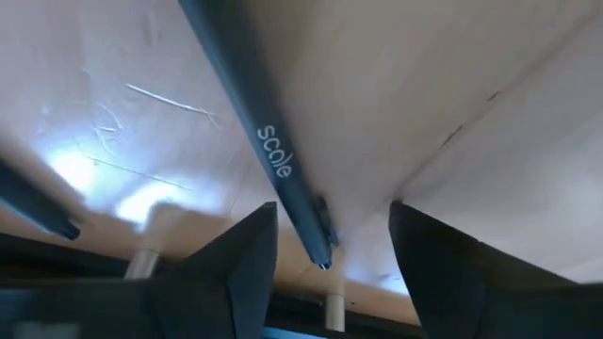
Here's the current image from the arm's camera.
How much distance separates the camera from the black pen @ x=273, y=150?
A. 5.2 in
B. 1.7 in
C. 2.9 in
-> C
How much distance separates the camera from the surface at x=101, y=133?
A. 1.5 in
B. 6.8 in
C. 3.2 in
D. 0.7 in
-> C
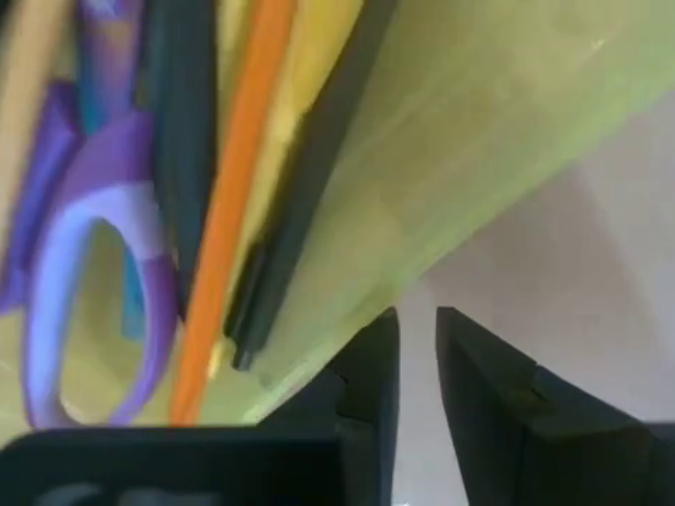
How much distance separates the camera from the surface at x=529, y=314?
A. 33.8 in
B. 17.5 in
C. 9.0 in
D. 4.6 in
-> D
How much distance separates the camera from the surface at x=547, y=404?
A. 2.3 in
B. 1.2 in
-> A
